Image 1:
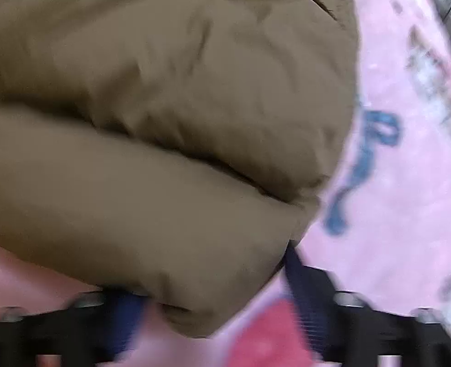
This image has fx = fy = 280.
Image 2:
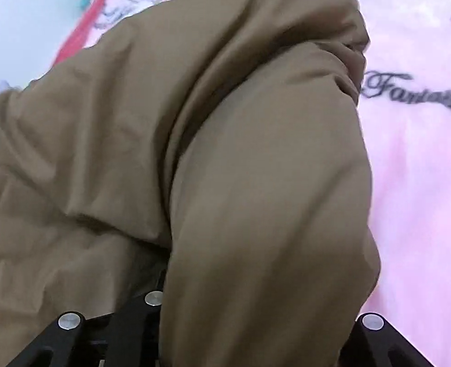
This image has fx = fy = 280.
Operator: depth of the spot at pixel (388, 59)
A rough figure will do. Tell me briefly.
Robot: Its depth is about 11 inches.
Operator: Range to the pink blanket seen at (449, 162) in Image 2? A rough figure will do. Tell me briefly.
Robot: I'd estimate 9 inches.
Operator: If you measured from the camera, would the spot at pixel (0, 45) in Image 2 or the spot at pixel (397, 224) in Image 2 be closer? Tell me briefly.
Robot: The spot at pixel (397, 224) in Image 2, I think.
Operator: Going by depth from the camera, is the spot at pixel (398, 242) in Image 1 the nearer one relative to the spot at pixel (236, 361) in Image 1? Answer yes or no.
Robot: No.
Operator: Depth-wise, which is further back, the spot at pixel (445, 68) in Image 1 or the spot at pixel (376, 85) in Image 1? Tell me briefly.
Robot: My answer is the spot at pixel (445, 68) in Image 1.
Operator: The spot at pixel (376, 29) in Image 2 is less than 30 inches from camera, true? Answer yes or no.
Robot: Yes.
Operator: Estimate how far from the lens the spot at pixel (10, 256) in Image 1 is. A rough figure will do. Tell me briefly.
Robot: Around 6 inches.
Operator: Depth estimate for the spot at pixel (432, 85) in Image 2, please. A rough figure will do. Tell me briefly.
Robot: Looks like 10 inches.
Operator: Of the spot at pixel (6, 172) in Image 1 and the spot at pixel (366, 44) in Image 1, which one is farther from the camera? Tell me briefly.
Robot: The spot at pixel (366, 44) in Image 1 is further away.
